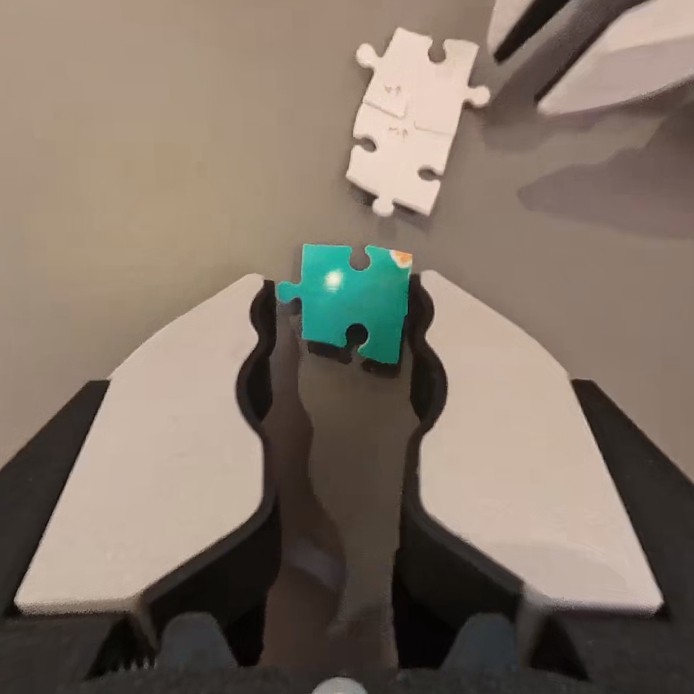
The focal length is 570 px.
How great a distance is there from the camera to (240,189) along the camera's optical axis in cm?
15.2

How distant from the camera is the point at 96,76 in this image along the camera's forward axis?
0.15 metres

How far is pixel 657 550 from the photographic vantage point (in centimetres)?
6.8

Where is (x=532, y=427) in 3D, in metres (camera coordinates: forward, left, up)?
(0.085, -0.028, -0.012)

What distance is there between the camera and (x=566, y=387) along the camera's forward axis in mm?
92

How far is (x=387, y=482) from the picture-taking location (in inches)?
5.80

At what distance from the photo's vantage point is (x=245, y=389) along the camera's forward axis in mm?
93

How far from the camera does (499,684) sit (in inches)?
2.06

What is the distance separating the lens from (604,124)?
170 millimetres

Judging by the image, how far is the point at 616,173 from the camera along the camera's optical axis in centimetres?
16.9

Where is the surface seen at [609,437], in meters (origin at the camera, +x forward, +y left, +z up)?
(0.083, -0.038, -0.013)

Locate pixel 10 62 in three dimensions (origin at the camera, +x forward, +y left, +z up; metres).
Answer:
(0.147, 0.089, 0.076)
